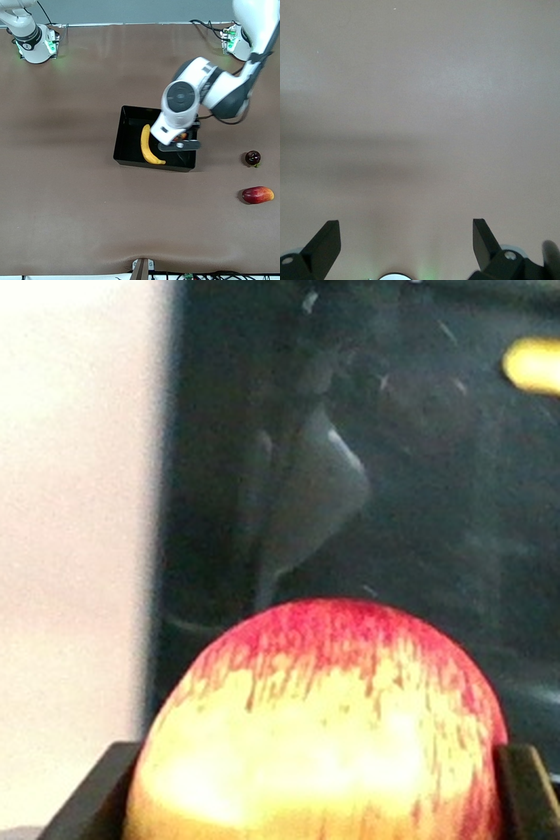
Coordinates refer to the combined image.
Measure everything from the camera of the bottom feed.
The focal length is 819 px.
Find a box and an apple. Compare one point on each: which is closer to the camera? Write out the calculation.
Box: at (323, 512), depth ≈ 35.7 cm
Apple: at (314, 784), depth ≈ 11.7 cm
Depths: 11.7 < 35.7
Closer to the camera: apple
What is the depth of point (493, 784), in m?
0.133
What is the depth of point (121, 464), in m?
0.364
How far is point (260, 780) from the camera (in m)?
0.118
